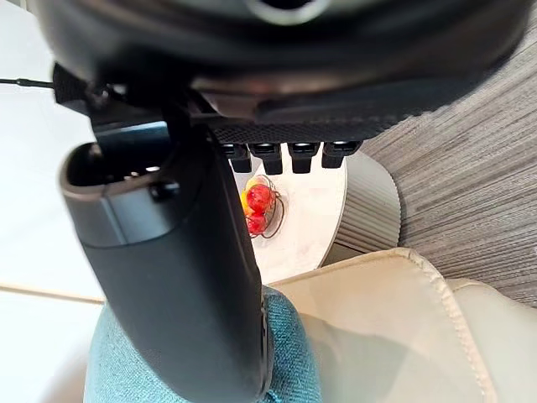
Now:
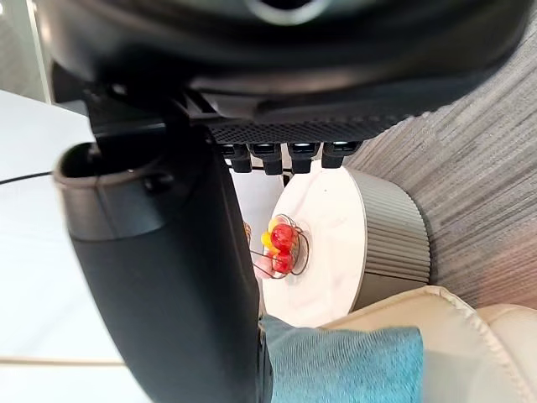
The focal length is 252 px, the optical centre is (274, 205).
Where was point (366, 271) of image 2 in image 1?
[335, 242]
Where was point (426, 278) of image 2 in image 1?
hidden
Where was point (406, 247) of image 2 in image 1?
[378, 226]
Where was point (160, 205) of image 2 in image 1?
on the gripper
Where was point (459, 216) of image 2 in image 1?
[435, 204]
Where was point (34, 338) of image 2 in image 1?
out of view
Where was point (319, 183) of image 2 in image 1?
hidden
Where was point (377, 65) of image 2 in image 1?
on the gripper
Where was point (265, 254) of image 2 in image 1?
hidden
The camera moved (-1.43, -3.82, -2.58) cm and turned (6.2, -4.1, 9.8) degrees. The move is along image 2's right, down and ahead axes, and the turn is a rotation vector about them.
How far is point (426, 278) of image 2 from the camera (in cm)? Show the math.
Match in image 1: hidden, so can't triangulate
Estimated depth ≈ 70.7 cm
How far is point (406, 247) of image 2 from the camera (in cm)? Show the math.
Match in image 1: (378, 226)
Lens distortion: small
Without the rotation = (378, 226) rotated by (-6.2, 4.1, -9.8) degrees = (406, 234)
Parallax in y = 234 − 247 = -13 px
Pixels from centre = 234 − 205 = 29 px
Depth = (focal length × move down − pixels from centre × move ahead) ÷ parallax = (252 × (-3.82) − 29 × (-2.58)) ÷ (-13) = (-962.64 − (-74.82)) ÷ (-13) = -887.82 ÷ (-13) = 68.3 cm
